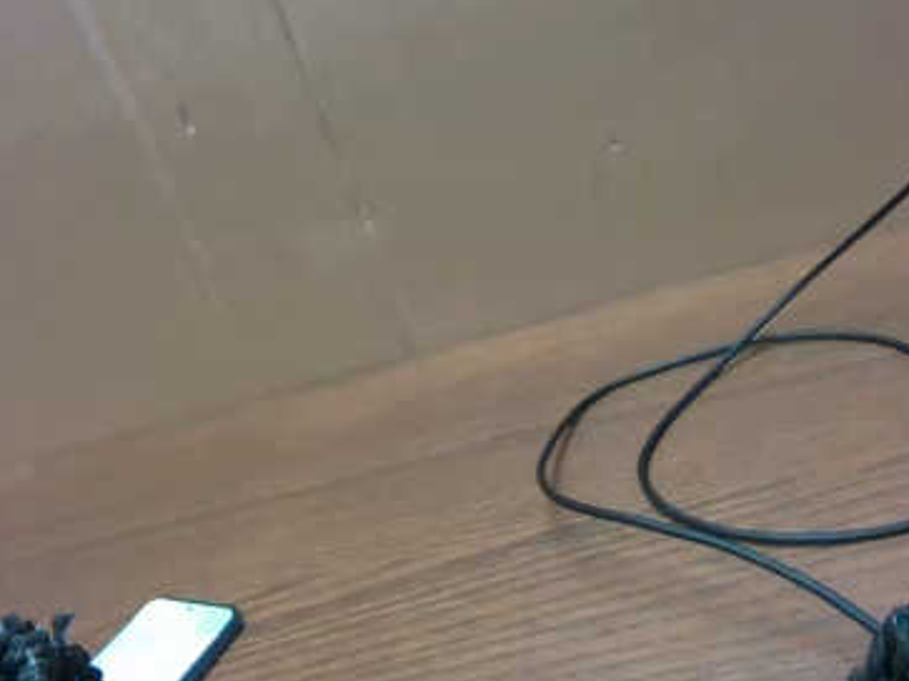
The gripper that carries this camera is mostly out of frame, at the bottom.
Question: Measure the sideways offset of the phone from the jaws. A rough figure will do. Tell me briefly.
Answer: Estimate: 16 centimetres left.

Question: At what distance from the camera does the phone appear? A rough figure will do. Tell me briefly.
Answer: It's 41 centimetres away.

